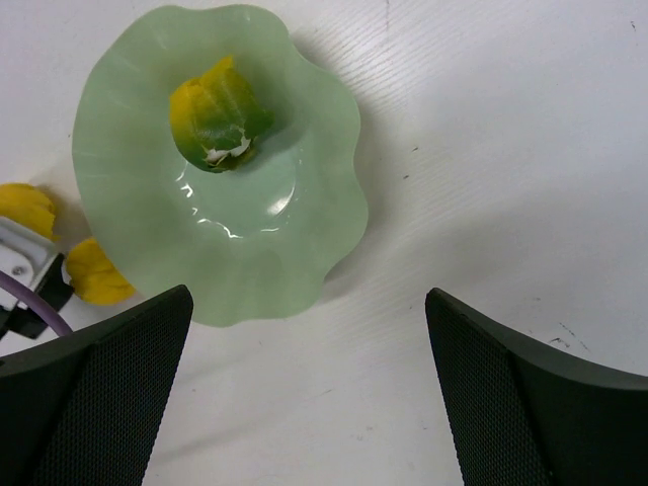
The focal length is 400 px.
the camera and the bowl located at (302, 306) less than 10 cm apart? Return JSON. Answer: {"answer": false}
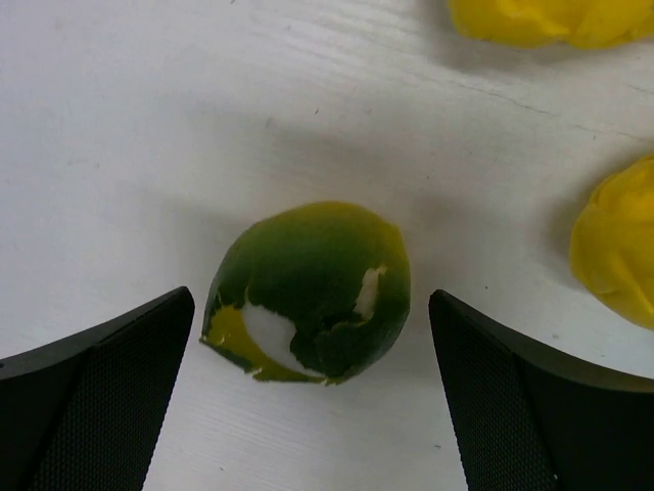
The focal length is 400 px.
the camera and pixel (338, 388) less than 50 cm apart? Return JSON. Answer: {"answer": true}
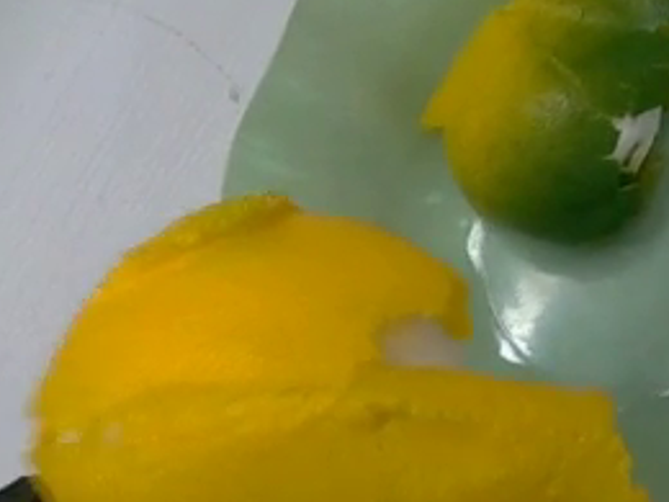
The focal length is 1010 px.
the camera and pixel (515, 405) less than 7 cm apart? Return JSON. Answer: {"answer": false}
